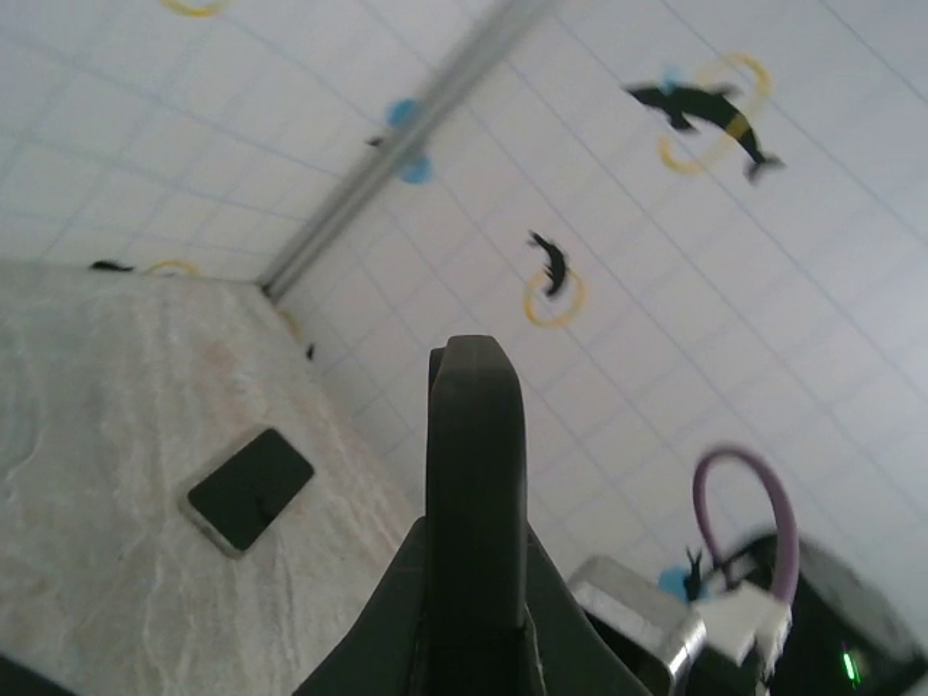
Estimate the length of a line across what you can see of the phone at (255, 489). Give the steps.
Real size ≈ 6.8 cm
Endpoints: (226, 460), (279, 513)
Apparent size = √((279 − 226)² + (513 − 460)²) = 75 px
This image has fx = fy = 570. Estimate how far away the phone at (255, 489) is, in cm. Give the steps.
Distance from the camera = focal length × real size / apparent size = 570 × 6.8 / 75 = 51.7 cm
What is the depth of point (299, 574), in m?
0.51
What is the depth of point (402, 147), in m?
0.74
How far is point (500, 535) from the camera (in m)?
0.07
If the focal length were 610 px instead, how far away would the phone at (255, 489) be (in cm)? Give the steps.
Distance from the camera = focal length × real size / apparent size = 610 × 6.8 / 75 = 55.3 cm
